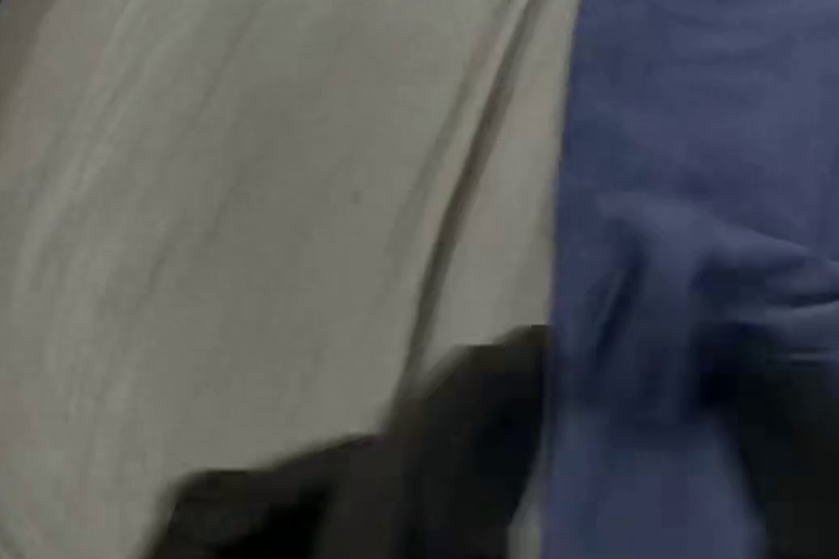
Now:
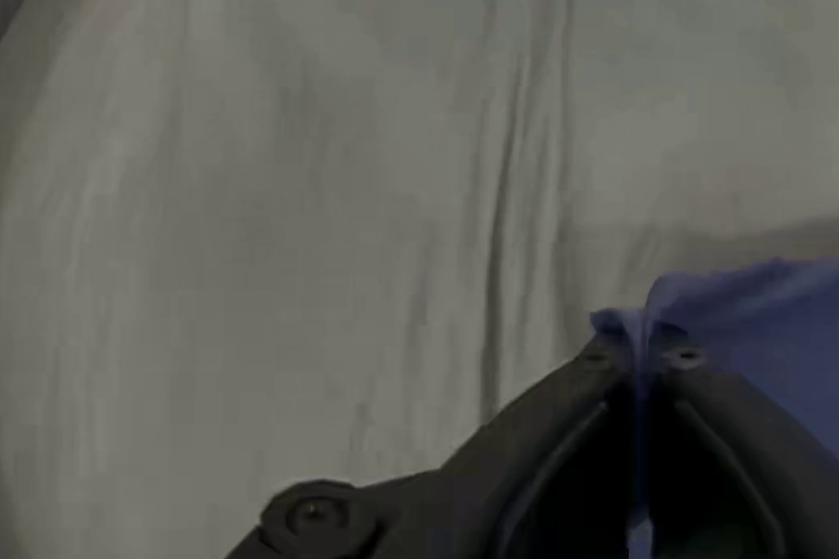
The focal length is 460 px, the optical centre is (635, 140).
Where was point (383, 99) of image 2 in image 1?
out of view
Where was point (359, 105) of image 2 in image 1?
out of view
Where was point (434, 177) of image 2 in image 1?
out of view
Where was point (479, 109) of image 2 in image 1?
out of view
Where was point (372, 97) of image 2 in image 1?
out of view
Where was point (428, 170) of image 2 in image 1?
out of view
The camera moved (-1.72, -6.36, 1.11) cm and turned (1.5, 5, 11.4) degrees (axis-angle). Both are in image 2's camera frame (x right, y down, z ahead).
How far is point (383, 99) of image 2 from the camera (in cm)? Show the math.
Same point in image 1: out of view, so can't triangulate
Depth by eye: about 17.7 cm
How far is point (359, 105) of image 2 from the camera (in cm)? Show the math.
Same point in image 1: out of view, so can't triangulate
Depth by eye: about 17.4 cm
